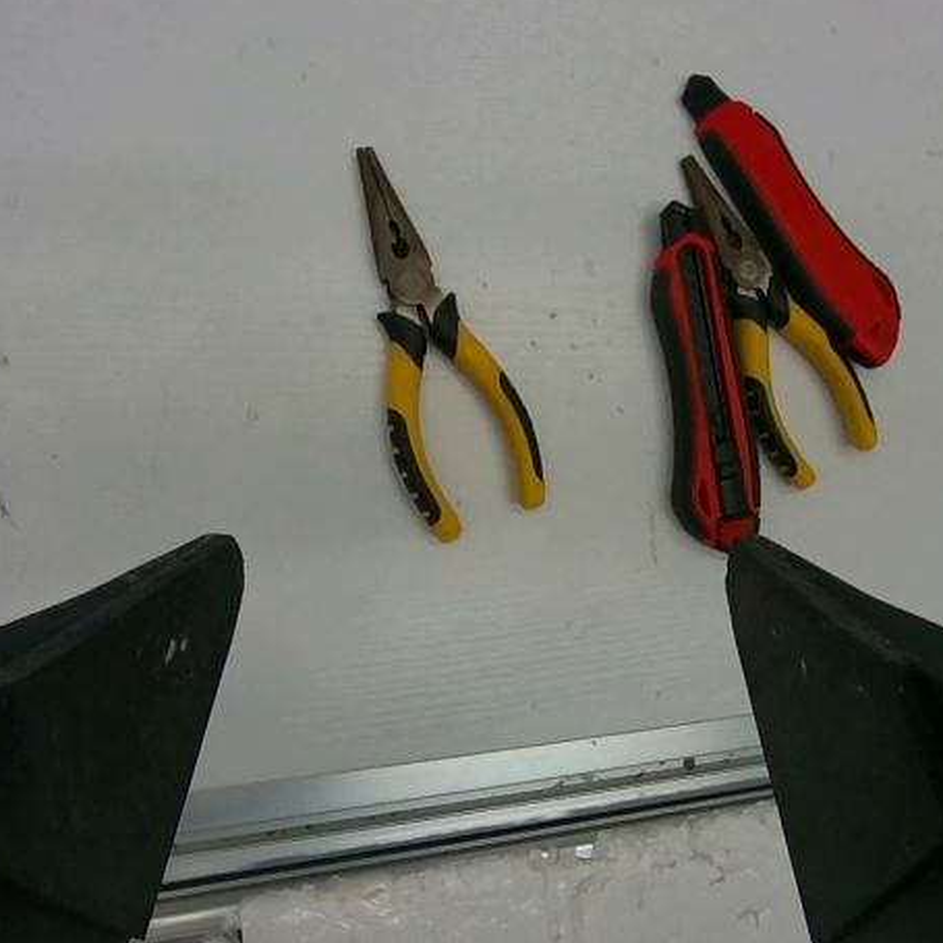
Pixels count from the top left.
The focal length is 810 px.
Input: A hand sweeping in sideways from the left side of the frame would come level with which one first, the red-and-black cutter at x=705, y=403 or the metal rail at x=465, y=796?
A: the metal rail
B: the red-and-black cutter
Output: A
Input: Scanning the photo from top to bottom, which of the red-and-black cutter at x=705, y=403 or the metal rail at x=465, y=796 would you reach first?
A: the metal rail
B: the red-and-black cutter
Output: B
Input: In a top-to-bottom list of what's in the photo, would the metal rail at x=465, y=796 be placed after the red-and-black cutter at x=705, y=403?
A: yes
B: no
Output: A
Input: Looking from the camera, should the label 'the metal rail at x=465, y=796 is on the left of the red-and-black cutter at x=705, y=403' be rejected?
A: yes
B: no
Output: B
